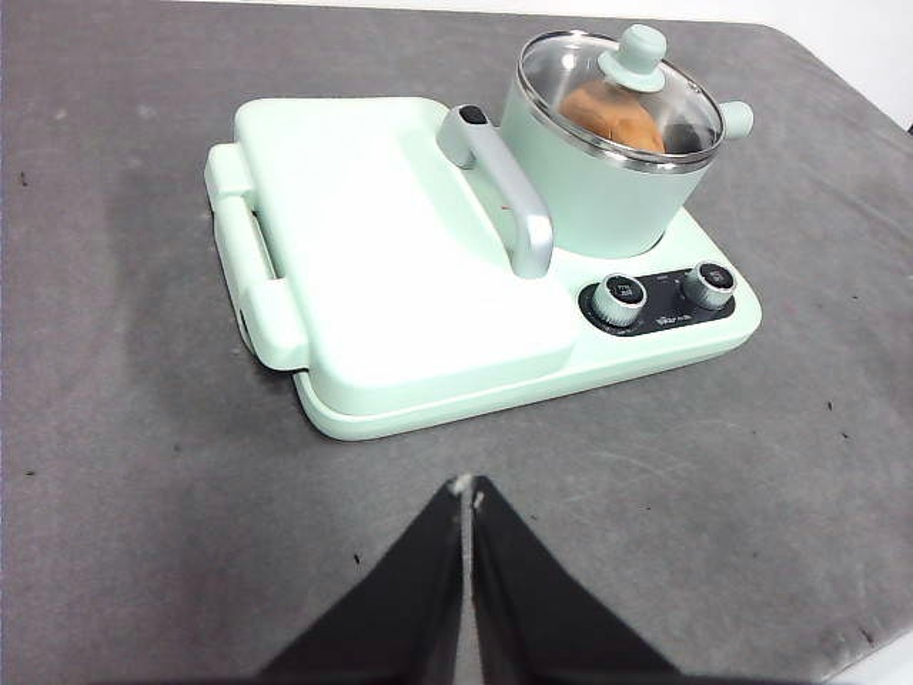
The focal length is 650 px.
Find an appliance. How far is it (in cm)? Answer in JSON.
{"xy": [438, 267], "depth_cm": 38.8}
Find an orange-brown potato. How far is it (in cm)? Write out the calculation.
Position in the image: (607, 110)
Edges: (569, 95), (657, 131)
Span in the image = sqrt((657 - 569)^2 + (131 - 95)^2) = 95 px
True span: about 6.9 cm
Depth = focal length * true span / span in the image = 650 * 6.9 / 95 = 47.2 cm
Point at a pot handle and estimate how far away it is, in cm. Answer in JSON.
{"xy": [471, 141], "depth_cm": 42.1}
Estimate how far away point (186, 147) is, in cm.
53.3
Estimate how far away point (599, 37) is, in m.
0.496
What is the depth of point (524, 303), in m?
0.387
